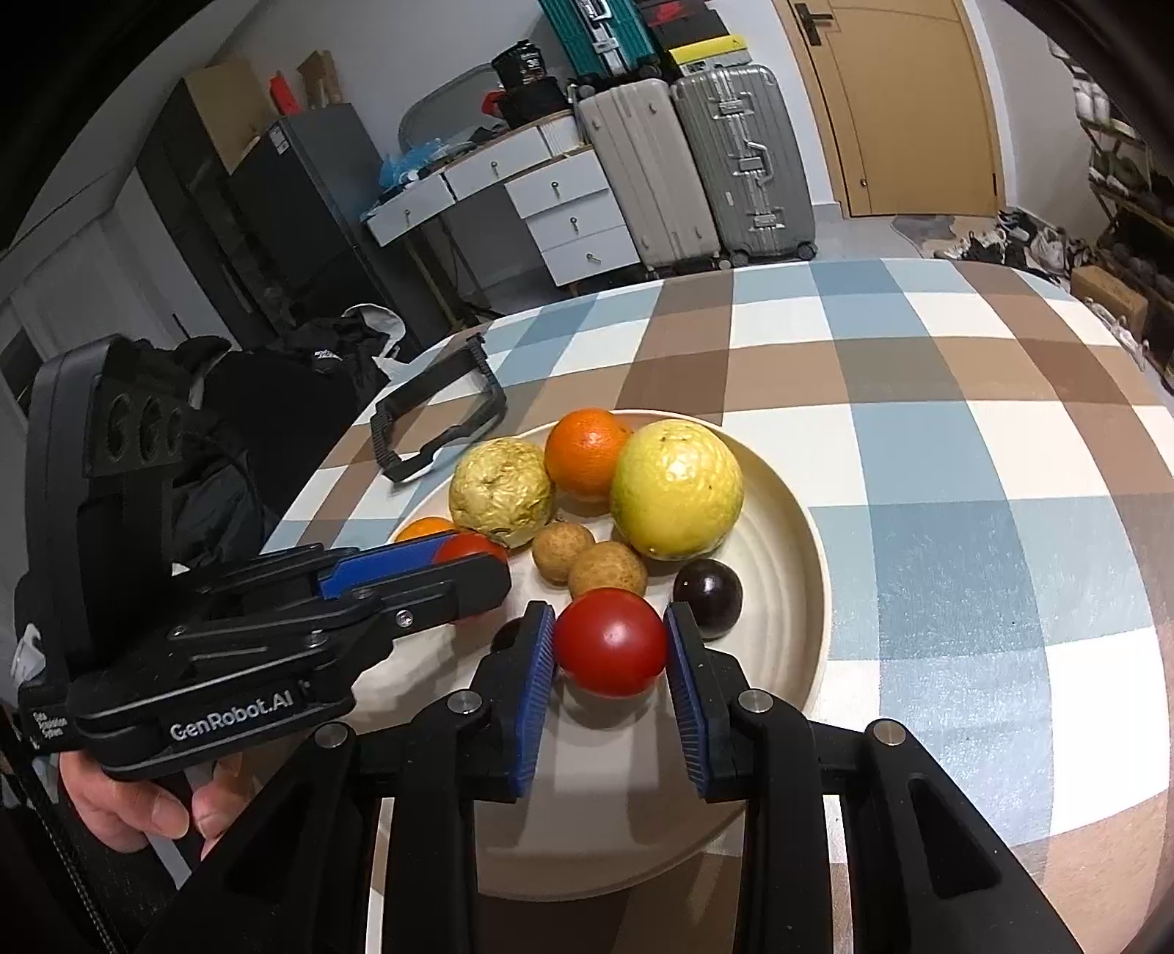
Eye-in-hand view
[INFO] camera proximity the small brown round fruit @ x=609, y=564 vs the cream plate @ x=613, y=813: the cream plate
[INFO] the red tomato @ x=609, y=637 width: 30mm
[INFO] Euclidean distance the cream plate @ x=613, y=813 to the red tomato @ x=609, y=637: 62mm
